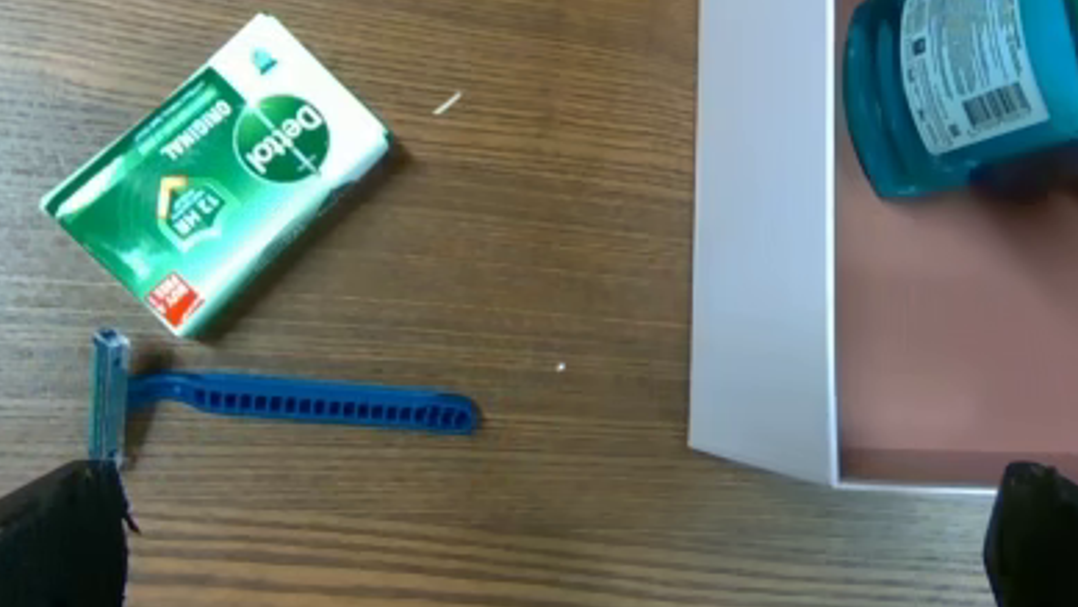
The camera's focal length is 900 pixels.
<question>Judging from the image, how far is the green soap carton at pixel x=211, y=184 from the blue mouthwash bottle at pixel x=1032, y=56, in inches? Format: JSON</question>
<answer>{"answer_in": 9.4}</answer>
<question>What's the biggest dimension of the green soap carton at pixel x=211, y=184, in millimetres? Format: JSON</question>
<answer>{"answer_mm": 84}</answer>
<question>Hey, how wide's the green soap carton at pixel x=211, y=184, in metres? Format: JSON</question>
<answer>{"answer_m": 0.054}</answer>
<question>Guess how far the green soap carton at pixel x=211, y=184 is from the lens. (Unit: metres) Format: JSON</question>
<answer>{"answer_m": 0.262}</answer>
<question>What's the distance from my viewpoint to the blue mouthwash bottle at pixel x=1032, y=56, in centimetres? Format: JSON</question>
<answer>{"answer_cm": 25.5}</answer>
